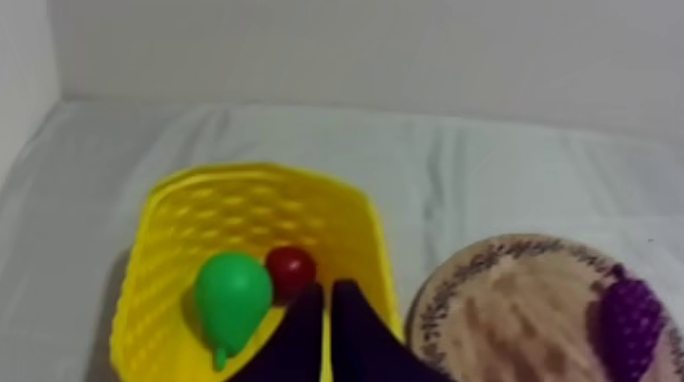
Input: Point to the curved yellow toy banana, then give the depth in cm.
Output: No curved yellow toy banana in view, so I can't say.
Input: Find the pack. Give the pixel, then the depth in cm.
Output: I'd need a view that shows the pack, and this one doesn't.
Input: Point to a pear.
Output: column 232, row 298
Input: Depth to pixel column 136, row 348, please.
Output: approx. 31.3 centimetres
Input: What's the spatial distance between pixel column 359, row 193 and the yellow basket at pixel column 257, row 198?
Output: approx. 9.7 centimetres
